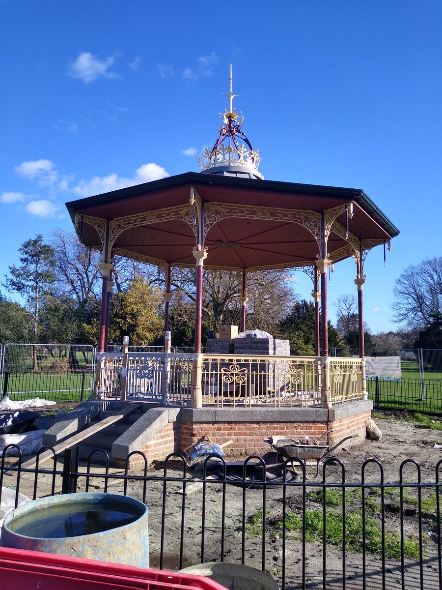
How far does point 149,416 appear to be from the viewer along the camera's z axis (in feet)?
24.9

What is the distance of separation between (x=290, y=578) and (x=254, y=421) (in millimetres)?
4445

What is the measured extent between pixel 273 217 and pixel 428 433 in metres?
6.90

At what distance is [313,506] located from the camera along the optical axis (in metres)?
5.40

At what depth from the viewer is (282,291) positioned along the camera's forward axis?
26859 mm

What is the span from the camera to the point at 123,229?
9.92 meters

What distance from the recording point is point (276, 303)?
2627cm

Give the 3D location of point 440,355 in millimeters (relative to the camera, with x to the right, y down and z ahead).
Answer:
(10874, 3008, 20828)

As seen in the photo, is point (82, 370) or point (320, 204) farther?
point (82, 370)

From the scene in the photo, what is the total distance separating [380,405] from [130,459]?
37.8 ft

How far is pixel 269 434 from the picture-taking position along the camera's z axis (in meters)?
8.06

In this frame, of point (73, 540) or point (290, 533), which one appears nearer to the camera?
point (73, 540)

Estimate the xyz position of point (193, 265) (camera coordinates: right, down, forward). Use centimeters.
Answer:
(-96, -103, 1482)

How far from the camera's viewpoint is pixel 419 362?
17188mm

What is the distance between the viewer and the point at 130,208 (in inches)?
371

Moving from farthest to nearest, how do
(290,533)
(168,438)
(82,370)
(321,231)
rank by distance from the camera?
(82,370)
(321,231)
(168,438)
(290,533)

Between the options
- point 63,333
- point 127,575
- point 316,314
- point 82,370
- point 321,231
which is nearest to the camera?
point 127,575

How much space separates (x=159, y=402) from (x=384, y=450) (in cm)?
479

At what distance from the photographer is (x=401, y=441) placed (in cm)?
966

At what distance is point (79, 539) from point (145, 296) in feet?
79.1

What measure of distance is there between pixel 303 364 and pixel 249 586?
19.8 feet

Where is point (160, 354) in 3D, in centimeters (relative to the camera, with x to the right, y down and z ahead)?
(-123, 120, 851)

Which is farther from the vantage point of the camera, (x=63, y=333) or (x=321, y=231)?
(x=63, y=333)
